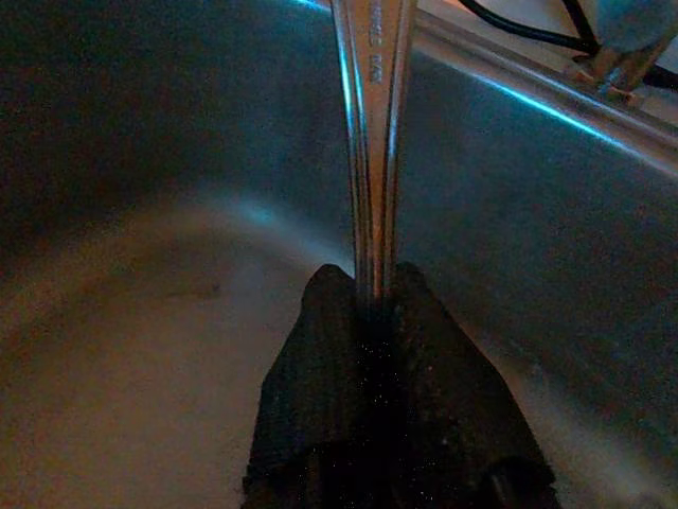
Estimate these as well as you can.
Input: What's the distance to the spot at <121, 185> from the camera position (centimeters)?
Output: about 24.7 centimeters
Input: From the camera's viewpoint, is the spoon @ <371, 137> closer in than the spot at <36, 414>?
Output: yep
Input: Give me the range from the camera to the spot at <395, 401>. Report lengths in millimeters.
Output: about 67 millimeters
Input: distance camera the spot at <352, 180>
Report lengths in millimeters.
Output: about 83 millimeters
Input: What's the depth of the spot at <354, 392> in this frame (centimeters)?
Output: about 6.1 centimeters
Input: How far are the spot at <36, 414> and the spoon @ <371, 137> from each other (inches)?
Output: about 8.9 inches
